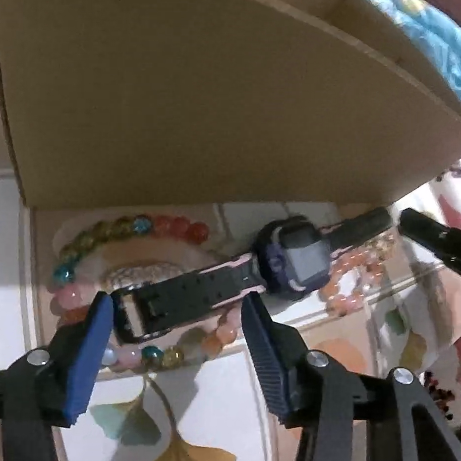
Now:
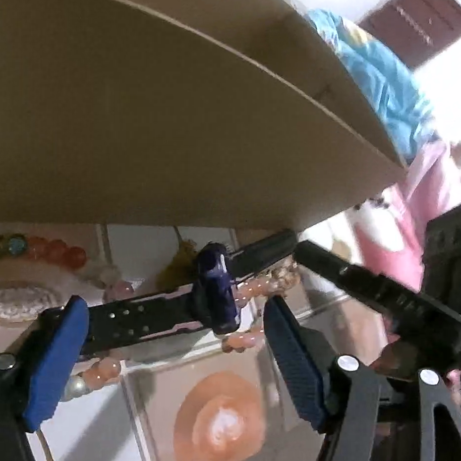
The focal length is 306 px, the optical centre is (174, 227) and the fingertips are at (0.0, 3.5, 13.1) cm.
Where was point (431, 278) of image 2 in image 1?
out of view
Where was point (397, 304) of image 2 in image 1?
out of view
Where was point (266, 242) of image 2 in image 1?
[366, 213]
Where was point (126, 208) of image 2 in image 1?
[237, 187]
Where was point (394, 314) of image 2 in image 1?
out of view
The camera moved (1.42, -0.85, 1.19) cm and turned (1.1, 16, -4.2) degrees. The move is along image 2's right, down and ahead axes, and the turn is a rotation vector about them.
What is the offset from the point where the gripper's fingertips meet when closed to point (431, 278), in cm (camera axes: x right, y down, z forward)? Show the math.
Same point in image 1: out of view, so can't triangulate
Depth ≈ 17.8 cm
Right of the camera ≈ 20.6 cm
Down from the camera ≈ 4.1 cm
From the fingertips = (right, down, depth) − fingertips = (20.6, 4.1, 17.8) − (0.0, 3.5, 13.1) = (20.6, 0.6, 4.7) cm
Is that point where the fingertips would close? no
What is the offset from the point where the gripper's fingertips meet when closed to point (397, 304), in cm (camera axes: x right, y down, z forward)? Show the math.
Same point in image 1: out of view, so can't triangulate
Depth ≈ 12.6 cm
Right of the camera ≈ 11.8 cm
Down from the camera ≈ 4.1 cm
From the fingertips = (right, down, depth) − fingertips = (11.8, 4.1, 12.6) − (0.0, 3.5, 13.1) = (11.8, 0.6, -0.5) cm
Is that point where the fingertips would close? no
